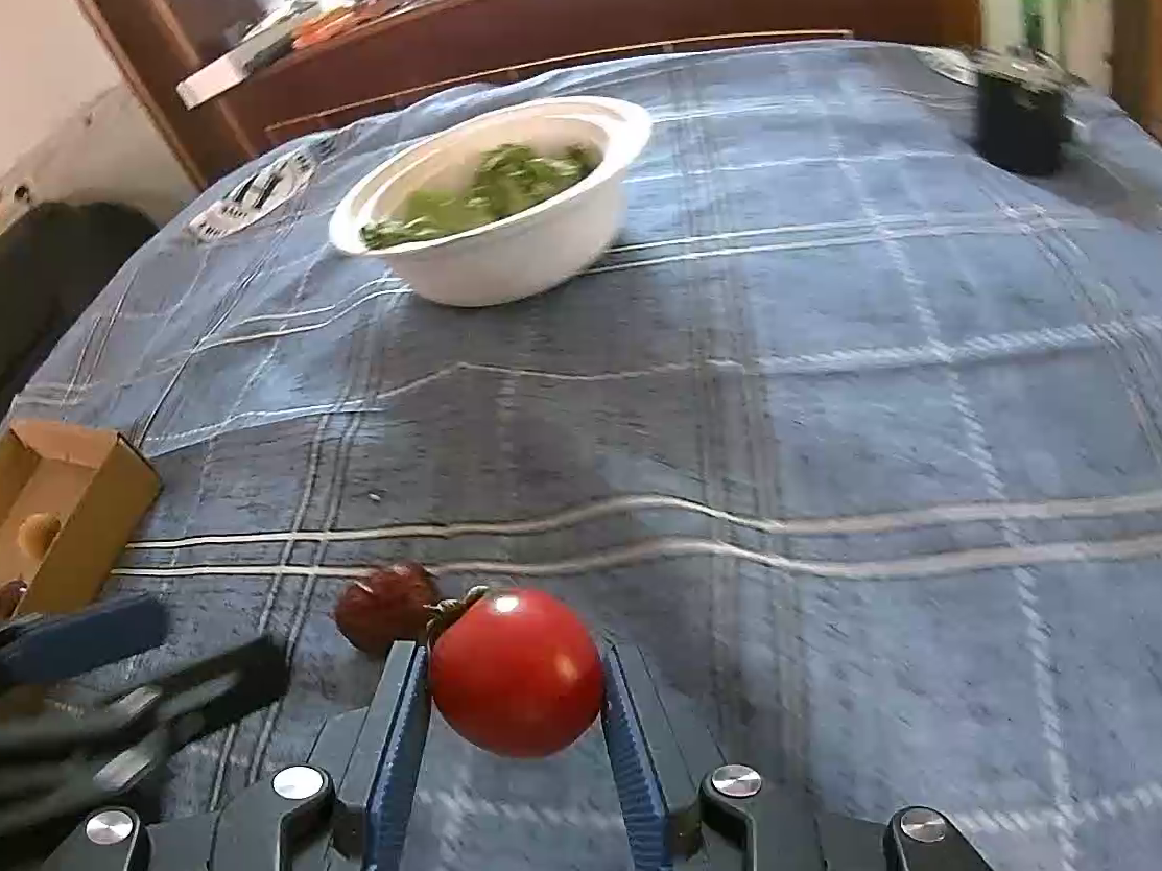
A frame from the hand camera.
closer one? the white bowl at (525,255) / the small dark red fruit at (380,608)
the small dark red fruit
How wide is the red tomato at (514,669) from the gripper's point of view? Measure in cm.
3.0 centimeters
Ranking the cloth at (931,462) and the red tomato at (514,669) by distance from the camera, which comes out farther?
the cloth
